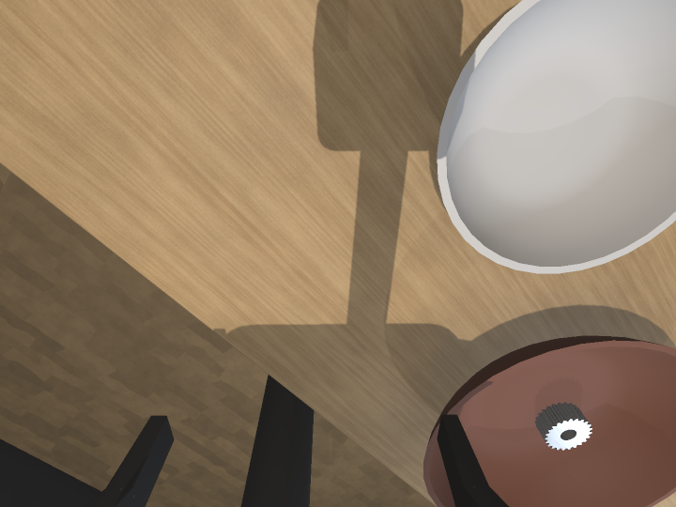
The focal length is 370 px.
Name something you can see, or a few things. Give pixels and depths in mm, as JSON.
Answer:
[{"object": "bowl", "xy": [564, 134], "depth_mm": 139}, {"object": "gear", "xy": [562, 426], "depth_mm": 194}]

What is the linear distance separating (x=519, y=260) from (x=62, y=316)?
1.507 metres

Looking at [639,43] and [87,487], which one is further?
[87,487]

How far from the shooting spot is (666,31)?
0.375 ft

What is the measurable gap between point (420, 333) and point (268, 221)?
93 mm

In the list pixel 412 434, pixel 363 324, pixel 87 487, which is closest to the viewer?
pixel 363 324

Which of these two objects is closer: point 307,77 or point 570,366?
point 307,77

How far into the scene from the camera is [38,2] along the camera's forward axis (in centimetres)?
12.1

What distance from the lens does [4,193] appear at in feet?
3.457

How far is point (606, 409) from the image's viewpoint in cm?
20.3

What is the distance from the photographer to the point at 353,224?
0.157m

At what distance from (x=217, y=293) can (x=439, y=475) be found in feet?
0.487

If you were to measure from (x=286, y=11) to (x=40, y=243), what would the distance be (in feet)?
4.404

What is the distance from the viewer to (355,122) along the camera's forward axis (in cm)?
13.9

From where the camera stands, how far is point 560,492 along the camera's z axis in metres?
0.212

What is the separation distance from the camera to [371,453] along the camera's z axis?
8.77 inches

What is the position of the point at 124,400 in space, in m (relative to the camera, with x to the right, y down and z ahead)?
(-0.825, 0.568, 1.417)

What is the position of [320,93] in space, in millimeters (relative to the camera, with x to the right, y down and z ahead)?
(-6, -59, 134)
